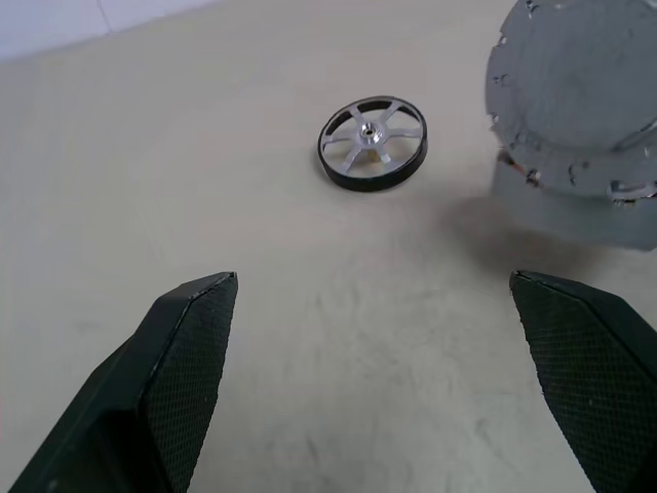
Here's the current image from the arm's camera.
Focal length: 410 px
Question: depth of the spoked rotor at (373, 145)
Measure in centimeters. Leave out the unit.
Answer: 26.9

Question: What is the depth value of point (353, 432)? Measure in centimeters. Leave out the unit.
Answer: 16.4

Question: What's the camera's distance to point (348, 201)? Measure in centimeters. Leave out the unit.
Answer: 26.2

